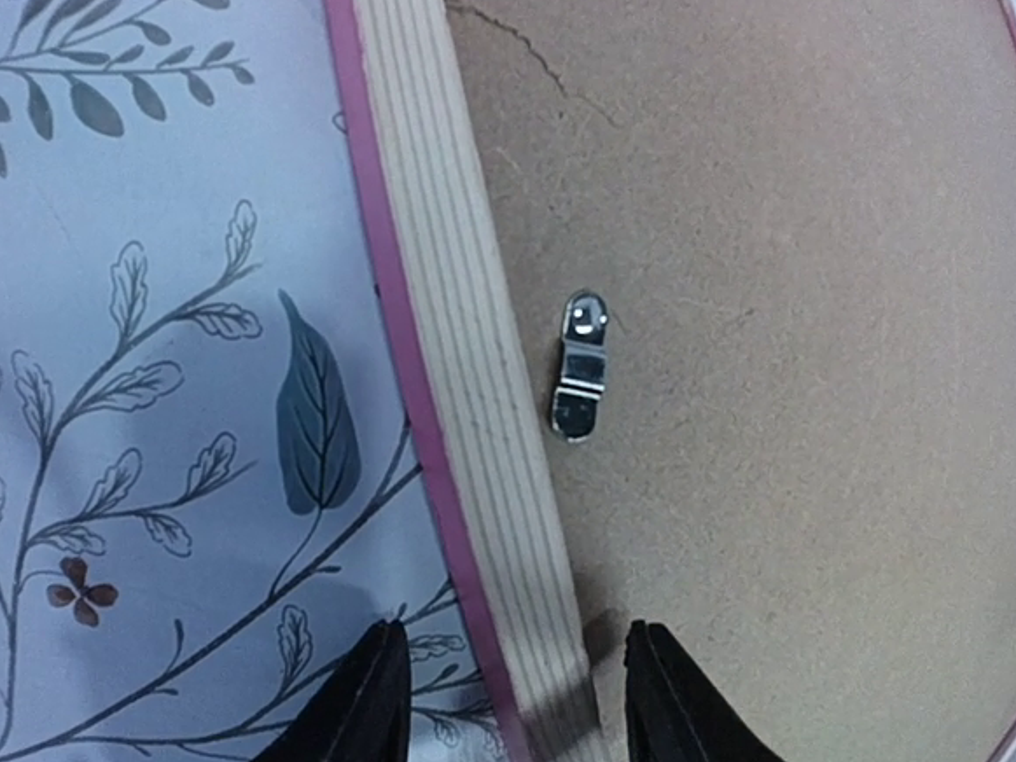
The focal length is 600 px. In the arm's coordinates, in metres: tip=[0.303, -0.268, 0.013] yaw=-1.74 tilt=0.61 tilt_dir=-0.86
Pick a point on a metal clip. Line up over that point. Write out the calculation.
Metal clip: at (581, 385)
Where the gripper would land: (518, 650)
Gap right in the picture ≈ 0.009 m
Gap up in the picture ≈ 0.046 m
Picture right, in the arm's axes = (cos(yaw), sin(yaw)) = (cos(-1.74), sin(-1.74)) = (-0.168, -0.986)
Picture up, in the arm's axes = (-sin(yaw), cos(yaw)) = (0.986, -0.168)
Move = gap right × picture right + gap up × picture up = 0.009 × (-0.168, -0.986) + 0.046 × (0.986, -0.168) = (0.044, -0.017) m
Target = tip + move = (0.303, -0.268) + (0.044, -0.017) = (0.347, -0.285) m
Distance to move = √(0.044² + (-0.017)²) = 0.047 m
Lined up before the move (within 0.02 m)? 0.047 ≥ 0.02, so no
